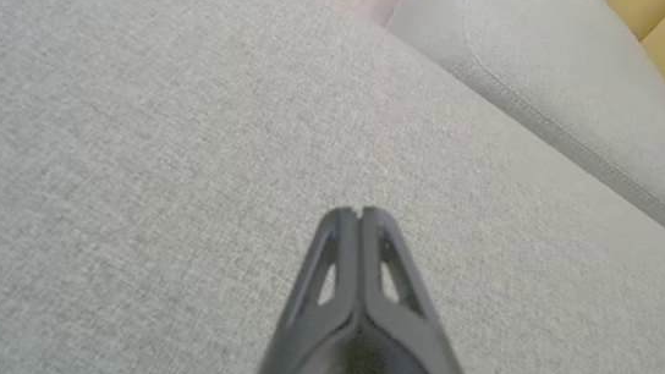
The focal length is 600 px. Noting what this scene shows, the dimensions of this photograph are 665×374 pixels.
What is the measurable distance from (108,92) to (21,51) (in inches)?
1.27

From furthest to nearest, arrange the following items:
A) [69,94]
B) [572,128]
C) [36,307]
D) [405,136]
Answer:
[572,128], [405,136], [69,94], [36,307]

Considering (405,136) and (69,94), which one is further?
(405,136)

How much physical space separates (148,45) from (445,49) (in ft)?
1.633

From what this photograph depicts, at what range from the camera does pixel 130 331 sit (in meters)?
0.167

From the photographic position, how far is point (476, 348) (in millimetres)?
232

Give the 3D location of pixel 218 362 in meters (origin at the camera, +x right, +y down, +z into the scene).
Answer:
(-0.033, 0.051, 0.175)

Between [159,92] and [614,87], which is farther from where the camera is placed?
[614,87]

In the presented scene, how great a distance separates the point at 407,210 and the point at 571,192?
0.179 metres

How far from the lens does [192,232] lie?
199 millimetres

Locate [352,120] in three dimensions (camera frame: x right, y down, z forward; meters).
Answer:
(0.010, -0.033, 0.297)

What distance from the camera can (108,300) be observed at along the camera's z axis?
170mm

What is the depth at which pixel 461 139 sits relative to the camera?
0.352 meters

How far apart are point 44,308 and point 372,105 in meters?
0.201

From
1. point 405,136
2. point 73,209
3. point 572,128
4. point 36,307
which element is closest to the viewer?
point 36,307

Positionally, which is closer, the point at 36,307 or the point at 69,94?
the point at 36,307

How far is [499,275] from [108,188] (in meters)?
0.172

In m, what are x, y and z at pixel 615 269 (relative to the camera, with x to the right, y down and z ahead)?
(0.164, 0.048, 0.340)

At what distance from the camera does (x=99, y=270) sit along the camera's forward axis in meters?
0.174

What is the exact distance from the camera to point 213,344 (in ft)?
0.581

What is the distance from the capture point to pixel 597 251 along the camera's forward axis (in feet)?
1.130

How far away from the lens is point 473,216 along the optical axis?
29.3 centimetres

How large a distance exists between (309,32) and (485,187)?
135 mm
